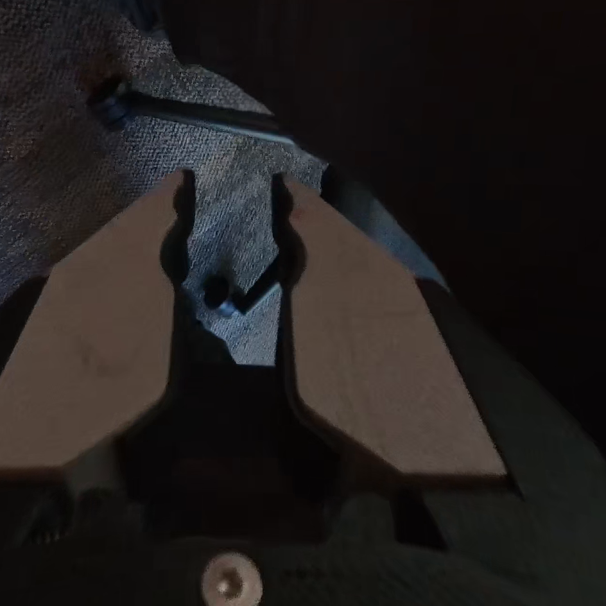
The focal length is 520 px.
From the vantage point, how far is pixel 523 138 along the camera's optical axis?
0.133 meters

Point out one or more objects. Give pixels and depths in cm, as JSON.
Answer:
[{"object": "castor", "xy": [116, 106], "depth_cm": 59.5}]

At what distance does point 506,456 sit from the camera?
7.3cm

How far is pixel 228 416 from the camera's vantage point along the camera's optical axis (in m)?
0.160

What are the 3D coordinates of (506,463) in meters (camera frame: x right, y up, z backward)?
(0.024, -0.019, -0.072)

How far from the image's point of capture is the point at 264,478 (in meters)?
0.141

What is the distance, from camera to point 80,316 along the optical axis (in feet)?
0.272

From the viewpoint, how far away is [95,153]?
2.194 feet

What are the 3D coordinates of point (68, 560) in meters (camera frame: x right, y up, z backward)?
(-0.024, -0.025, -0.054)

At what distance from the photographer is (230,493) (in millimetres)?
113

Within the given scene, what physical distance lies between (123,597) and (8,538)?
0.017 meters

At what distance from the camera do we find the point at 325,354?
0.270 ft
